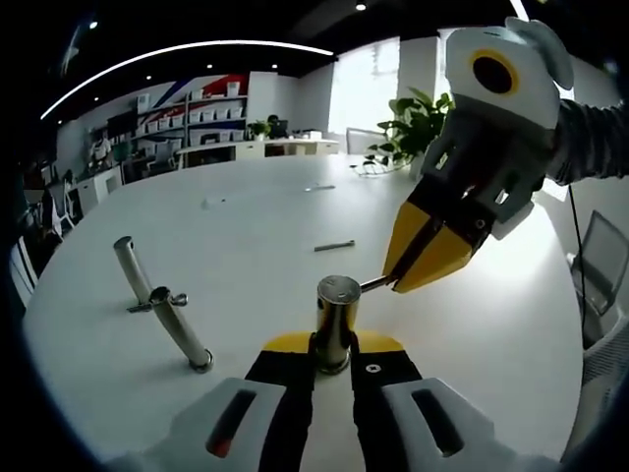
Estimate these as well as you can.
Looking through the camera, point 171,364 is about 9.6cm away.
From the upright metal pin at 337,318 to point 171,364 it is 12.5cm.
Given the loose cotter pin at 335,246 and the upright metal pin at 337,318, the farther one from the lens is the loose cotter pin.
Comparing point 279,216 with point 354,333, the nearer to the camera is point 354,333.
The z-distance from the camera to point 259,139 is 283.9cm.
Between point 466,244 and point 403,276, the one closer to the camera is point 466,244.
